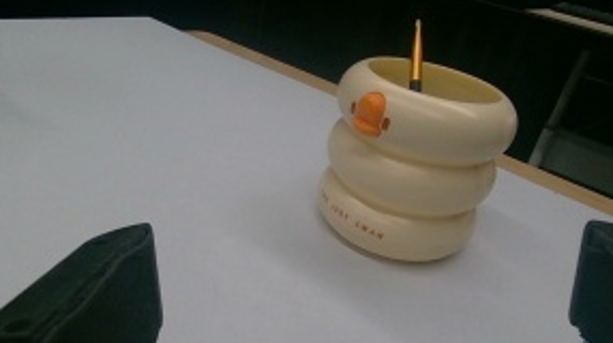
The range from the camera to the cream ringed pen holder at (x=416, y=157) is 24.0 cm.
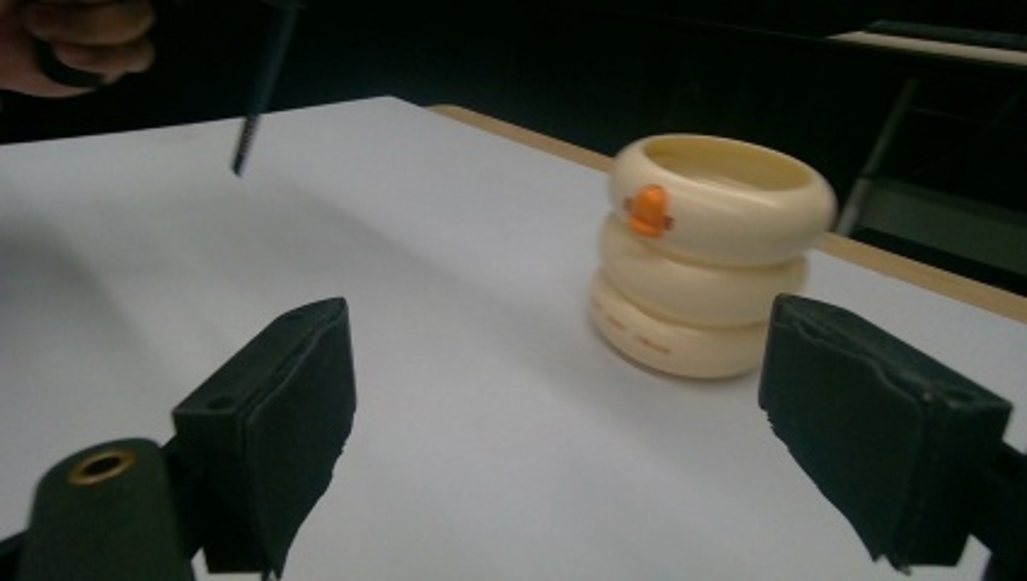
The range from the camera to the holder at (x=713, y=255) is 22.3 cm.
